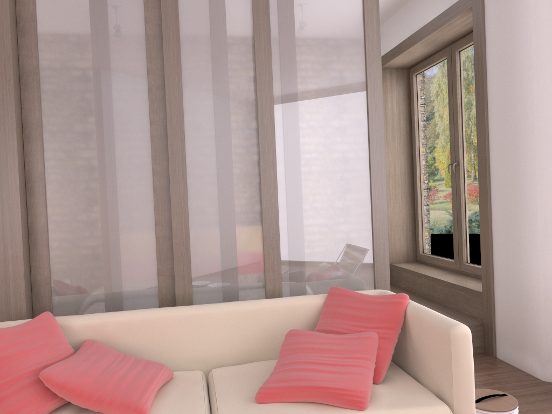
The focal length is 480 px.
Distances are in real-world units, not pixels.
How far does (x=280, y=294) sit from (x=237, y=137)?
991mm

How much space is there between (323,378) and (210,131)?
156cm

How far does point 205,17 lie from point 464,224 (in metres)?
3.17

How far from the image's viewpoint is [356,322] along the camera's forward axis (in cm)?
245

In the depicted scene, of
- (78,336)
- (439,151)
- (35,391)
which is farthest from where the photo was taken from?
(439,151)

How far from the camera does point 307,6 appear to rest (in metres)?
2.92

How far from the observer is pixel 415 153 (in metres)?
5.53

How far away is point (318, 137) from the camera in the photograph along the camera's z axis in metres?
2.95

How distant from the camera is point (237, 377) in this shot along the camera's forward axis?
238cm

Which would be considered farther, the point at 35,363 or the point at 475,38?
the point at 475,38

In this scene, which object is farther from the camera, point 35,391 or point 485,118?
point 485,118

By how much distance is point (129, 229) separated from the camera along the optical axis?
112 inches

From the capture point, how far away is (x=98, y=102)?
279 cm

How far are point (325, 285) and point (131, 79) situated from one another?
1.71m

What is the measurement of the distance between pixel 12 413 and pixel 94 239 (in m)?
1.10

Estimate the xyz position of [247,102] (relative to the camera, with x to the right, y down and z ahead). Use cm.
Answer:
(-18, -64, 291)

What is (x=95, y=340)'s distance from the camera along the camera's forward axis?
96.0 inches

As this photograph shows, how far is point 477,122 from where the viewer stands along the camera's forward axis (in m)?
3.77

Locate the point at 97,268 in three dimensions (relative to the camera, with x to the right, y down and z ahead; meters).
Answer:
(-1.05, 0.36, 2.80)

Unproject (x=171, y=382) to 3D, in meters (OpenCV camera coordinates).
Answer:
(-0.52, 0.87, 2.36)

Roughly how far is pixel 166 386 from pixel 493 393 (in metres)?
1.57

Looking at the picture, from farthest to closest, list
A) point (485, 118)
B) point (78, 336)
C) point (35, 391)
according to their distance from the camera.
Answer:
point (485, 118)
point (78, 336)
point (35, 391)

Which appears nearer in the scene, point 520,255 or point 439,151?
point 520,255
